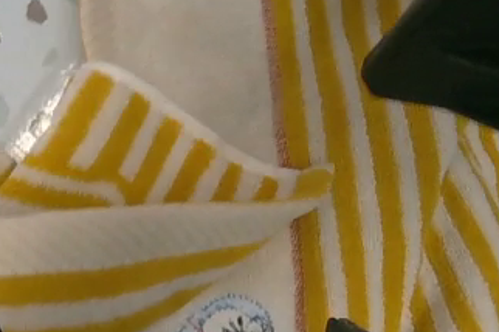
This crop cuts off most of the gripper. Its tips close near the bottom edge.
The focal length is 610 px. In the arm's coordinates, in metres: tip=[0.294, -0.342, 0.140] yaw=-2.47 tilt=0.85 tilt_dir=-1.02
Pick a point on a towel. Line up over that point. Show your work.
Towel: pixel (82, 241)
Going straight down, the gripper lands at: (149, 308)
Error right in the image ≈ -0.020 m
Error up in the image ≈ 0.021 m
Image right, in the arm's axes = (cos(yaw), sin(yaw)) = (cos(-2.47), sin(-2.47)) = (-0.783, -0.622)
Image up, in the arm's axes = (-sin(yaw), cos(yaw)) = (0.622, -0.783)
Move = error right × image right + error up × image up = -0.020 × (-0.783, -0.622) + 0.021 × (0.622, -0.783) = (0.029, -0.004) m
New position = tip + move = (0.294, -0.342) + (0.029, -0.004) = (0.323, -0.346) m
Distance to move = √(0.029² + (-0.004)²) = 0.029 m
Lined up already (within 0.02 m)? 0.029 ≥ 0.02, so no
